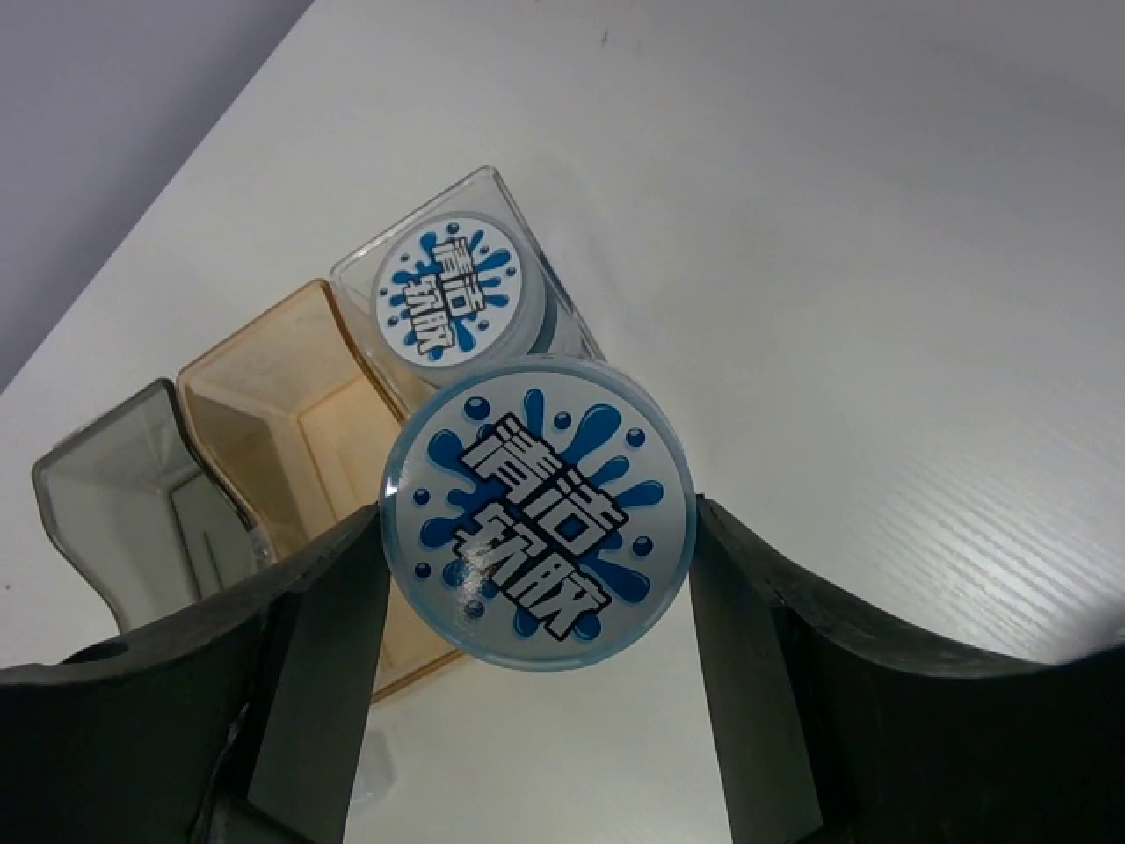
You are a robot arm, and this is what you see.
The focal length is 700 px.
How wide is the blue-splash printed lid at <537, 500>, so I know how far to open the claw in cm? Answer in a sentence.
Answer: The blue-splash printed lid at <537, 500> has a width of 5.9 cm.
